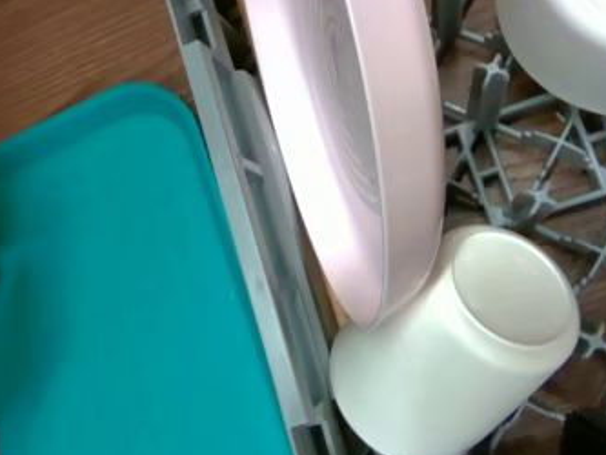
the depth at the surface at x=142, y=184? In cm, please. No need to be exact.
36 centimeters
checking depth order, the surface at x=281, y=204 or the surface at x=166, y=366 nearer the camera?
The surface at x=281, y=204
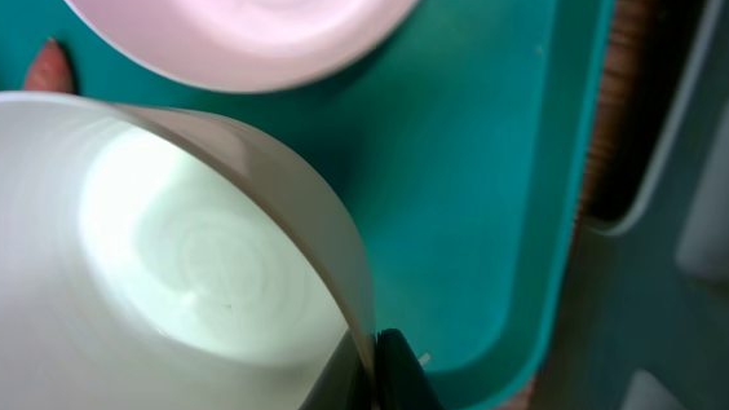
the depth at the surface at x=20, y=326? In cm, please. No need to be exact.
12 centimeters
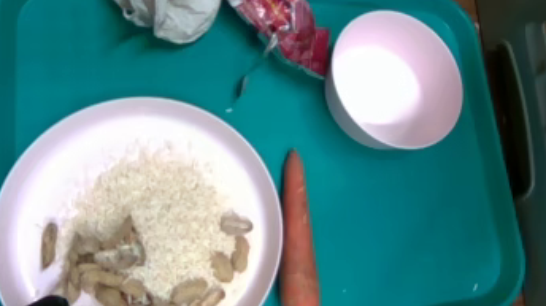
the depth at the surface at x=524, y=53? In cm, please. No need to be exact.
46 centimeters
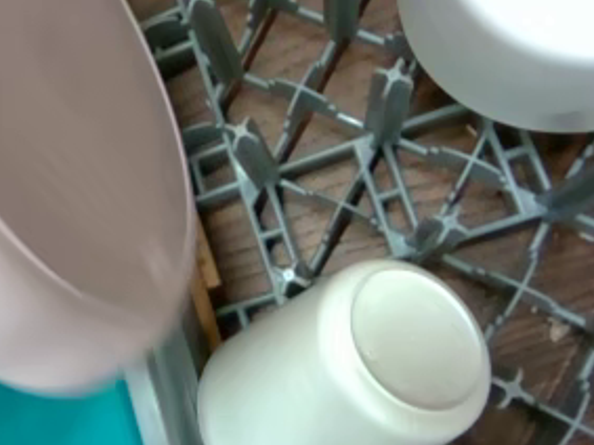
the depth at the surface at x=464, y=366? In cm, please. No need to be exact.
21 centimeters
